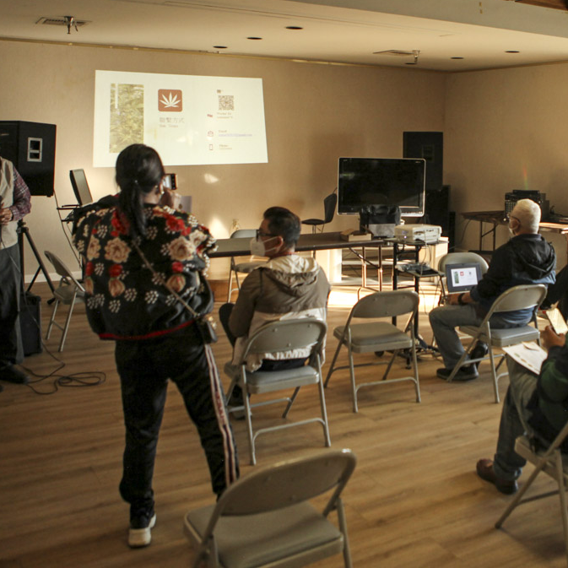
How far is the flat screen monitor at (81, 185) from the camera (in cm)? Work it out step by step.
Opposite edges: (74, 169), (86, 205)
Real size ≈ 38.8 cm
Size in pixels = √((86 − 74)² + (205 − 169)²) = 38 px
Focal length ≈ 730 px
Distance from the camera = focal length × real size ÷ size in pixels = 730 × 38.8 ÷ 38 = 745.4 cm
